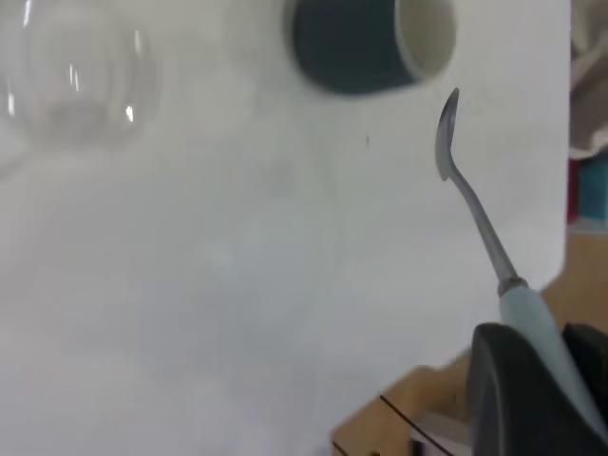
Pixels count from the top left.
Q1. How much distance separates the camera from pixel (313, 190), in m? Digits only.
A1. 0.449

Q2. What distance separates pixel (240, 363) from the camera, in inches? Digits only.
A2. 16.0

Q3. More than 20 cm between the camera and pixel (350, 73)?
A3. yes

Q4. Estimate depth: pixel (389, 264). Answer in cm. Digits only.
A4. 54.0

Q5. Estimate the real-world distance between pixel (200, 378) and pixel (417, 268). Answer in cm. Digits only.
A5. 27.5

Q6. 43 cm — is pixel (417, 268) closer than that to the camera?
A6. no

